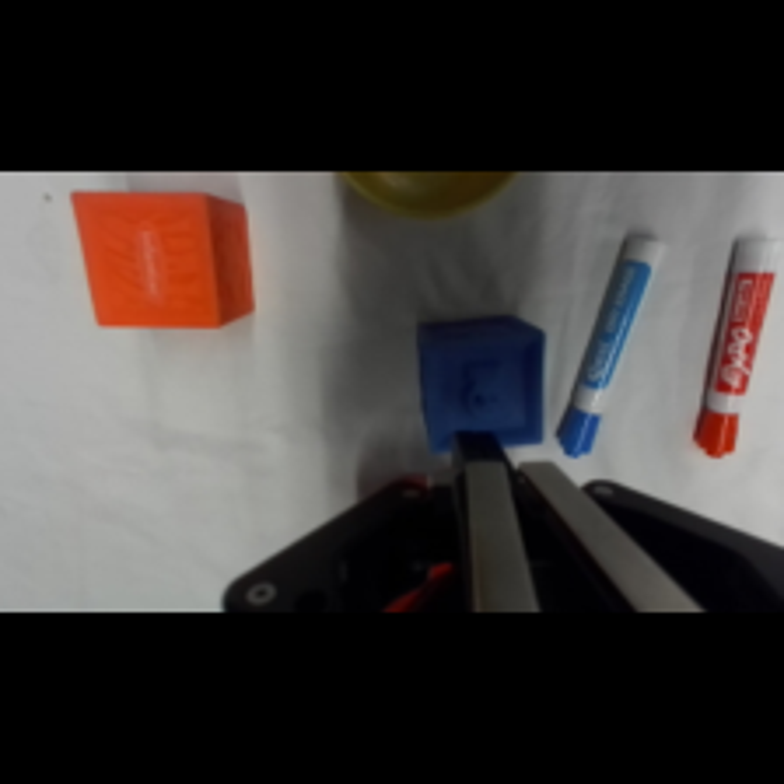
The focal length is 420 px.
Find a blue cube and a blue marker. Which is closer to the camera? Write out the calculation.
Blue cube: pixel (477, 383), depth ≈ 20.6 cm
Blue marker: pixel (607, 344), depth ≈ 23.9 cm
Comparison: 20.6 < 23.9
Closer to the camera: blue cube
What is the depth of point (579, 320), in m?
0.247
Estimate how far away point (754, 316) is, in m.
0.234
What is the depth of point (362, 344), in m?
0.249
